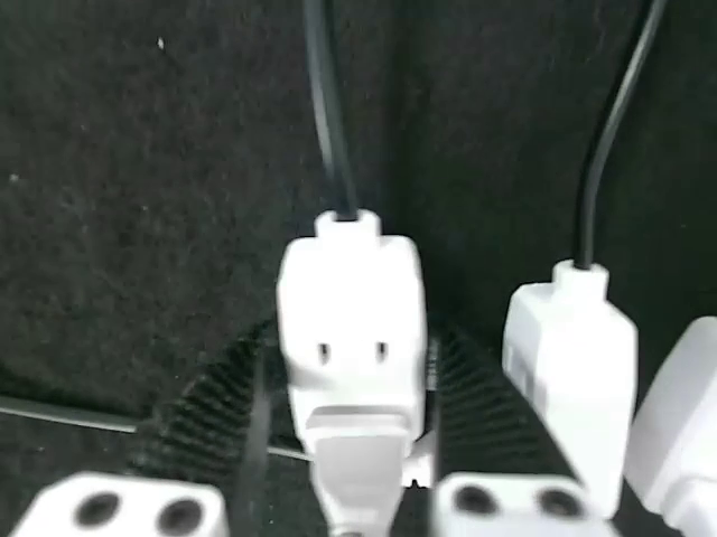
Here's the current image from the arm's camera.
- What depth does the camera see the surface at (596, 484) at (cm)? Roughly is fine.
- about 11 cm
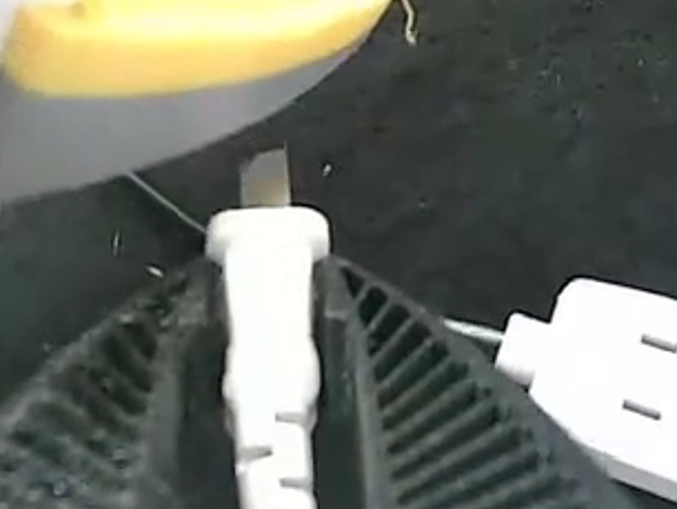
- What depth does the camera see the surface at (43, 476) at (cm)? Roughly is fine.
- about 9 cm
